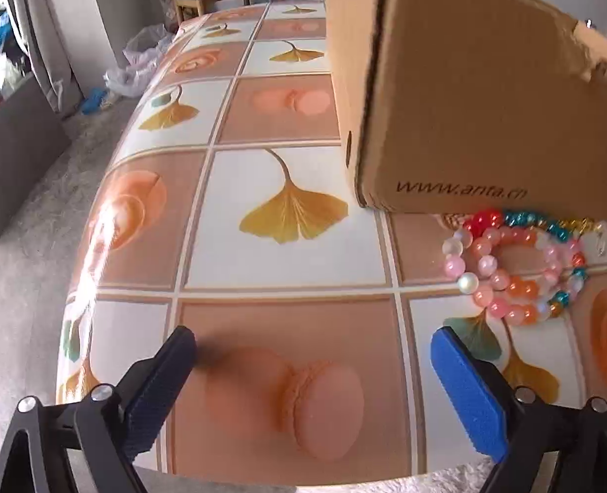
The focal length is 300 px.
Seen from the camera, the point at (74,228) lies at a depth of 729 mm.
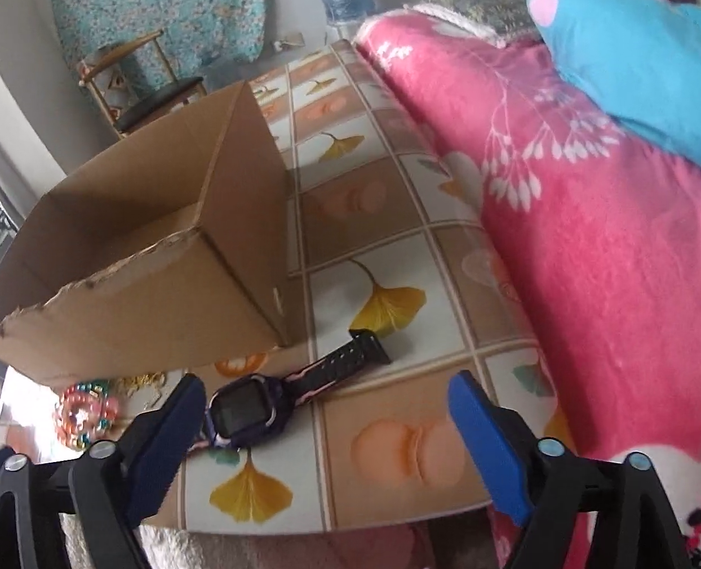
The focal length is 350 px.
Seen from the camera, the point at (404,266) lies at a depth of 224 mm.
